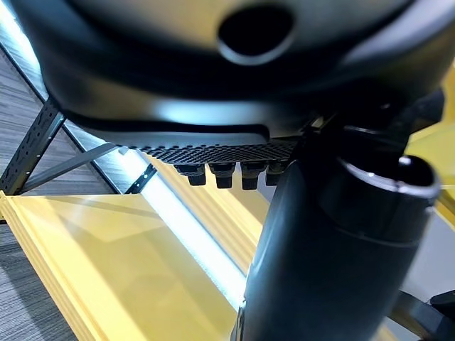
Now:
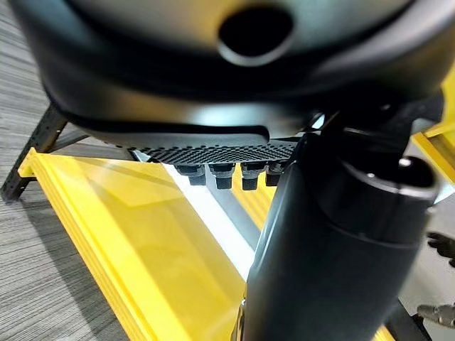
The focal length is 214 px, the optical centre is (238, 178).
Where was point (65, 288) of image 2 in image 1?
[39, 335]
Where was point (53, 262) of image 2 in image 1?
[26, 308]
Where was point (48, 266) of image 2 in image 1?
[20, 313]
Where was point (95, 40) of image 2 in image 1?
on the gripper
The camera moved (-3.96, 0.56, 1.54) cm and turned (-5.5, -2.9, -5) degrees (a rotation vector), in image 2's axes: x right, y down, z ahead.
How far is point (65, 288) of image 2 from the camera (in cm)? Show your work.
Same point in image 1: (39, 335)
Lens distortion: too large to triangulate
Estimated depth ≈ 50.3 cm
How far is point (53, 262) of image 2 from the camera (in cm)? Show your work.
Same point in image 1: (26, 308)
Lens distortion: too large to triangulate
Estimated depth ≈ 51.6 cm
